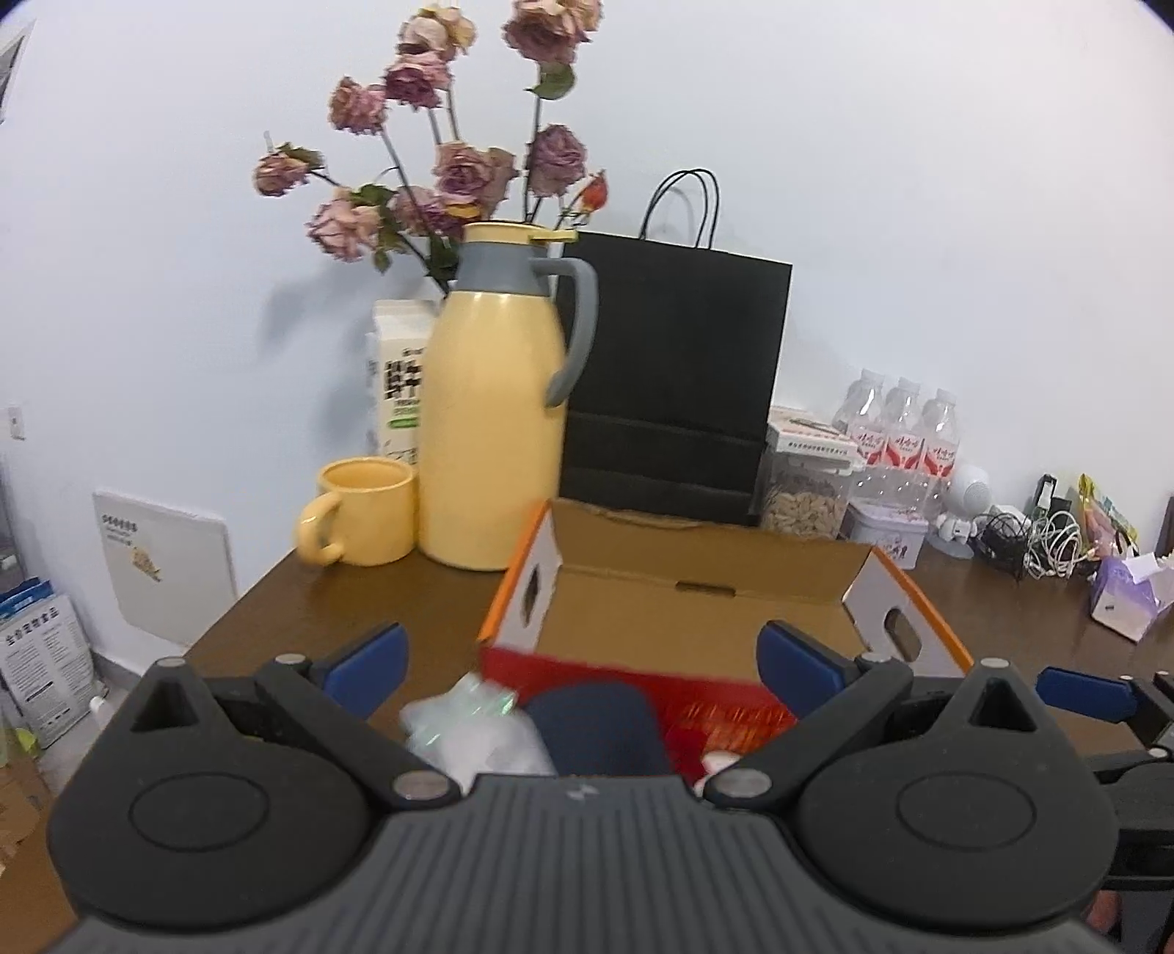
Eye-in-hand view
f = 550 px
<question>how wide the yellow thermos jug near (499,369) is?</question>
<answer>13.1 centimeters.</answer>
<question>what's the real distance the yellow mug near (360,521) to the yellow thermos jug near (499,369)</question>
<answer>18.5 centimeters.</answer>
